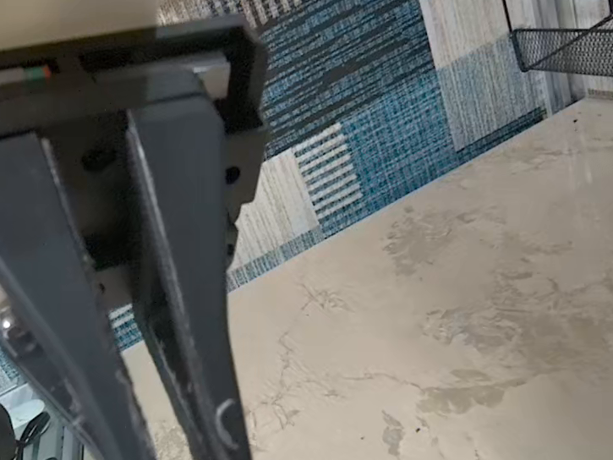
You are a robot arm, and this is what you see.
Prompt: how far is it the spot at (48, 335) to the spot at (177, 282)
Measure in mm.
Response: 26

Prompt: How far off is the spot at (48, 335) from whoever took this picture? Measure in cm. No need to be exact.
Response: 10

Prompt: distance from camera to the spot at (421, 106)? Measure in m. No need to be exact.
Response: 0.80

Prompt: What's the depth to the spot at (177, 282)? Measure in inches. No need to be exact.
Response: 4

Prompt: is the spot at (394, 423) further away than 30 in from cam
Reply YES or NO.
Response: NO

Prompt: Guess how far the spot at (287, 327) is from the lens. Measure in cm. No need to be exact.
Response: 58

